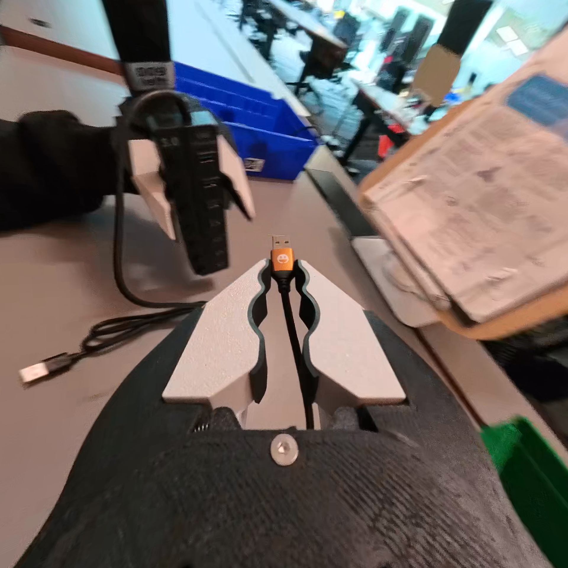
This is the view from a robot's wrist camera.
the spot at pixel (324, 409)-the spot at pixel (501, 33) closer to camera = the spot at pixel (324, 409)
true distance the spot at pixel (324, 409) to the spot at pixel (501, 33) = 781 cm
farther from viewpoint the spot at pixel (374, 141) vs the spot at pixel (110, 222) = the spot at pixel (374, 141)
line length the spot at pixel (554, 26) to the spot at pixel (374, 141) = 512 cm
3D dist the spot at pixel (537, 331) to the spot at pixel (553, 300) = 271 cm
